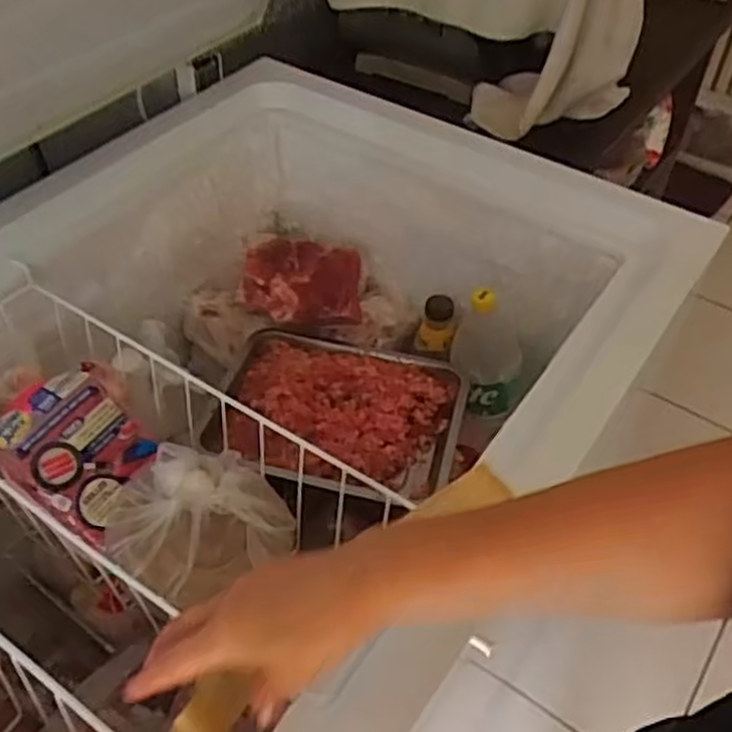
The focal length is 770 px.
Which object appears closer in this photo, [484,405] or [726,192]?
[484,405]

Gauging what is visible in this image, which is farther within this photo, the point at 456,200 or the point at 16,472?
the point at 456,200

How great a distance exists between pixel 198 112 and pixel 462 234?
419 mm

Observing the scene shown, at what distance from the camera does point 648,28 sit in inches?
43.69

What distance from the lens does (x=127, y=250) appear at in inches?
40.74

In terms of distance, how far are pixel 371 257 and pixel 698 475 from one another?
2.385 feet

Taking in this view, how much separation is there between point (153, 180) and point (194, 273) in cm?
14.7

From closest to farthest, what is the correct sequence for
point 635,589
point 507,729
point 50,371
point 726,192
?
point 635,589 → point 50,371 → point 507,729 → point 726,192

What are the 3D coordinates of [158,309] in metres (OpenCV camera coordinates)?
(-0.300, -0.081, 1.101)

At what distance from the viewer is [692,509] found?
1.248ft

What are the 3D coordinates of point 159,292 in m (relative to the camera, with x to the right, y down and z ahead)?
(-0.296, -0.105, 1.091)

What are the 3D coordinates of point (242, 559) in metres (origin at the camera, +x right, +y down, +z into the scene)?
(-0.119, 0.187, 0.737)

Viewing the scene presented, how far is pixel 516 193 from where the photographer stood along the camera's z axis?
960 millimetres

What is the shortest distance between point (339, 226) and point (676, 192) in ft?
3.755

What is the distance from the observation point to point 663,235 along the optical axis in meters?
0.896

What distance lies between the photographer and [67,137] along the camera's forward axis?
3.092 feet

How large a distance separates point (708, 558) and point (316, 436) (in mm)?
554

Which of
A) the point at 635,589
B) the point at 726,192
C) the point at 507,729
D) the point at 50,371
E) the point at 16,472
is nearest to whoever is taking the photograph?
the point at 635,589

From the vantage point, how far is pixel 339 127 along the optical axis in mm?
1057

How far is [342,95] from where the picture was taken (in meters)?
1.042

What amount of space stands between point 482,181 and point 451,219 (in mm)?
63

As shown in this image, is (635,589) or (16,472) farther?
(16,472)

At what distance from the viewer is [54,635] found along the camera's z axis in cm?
96.5
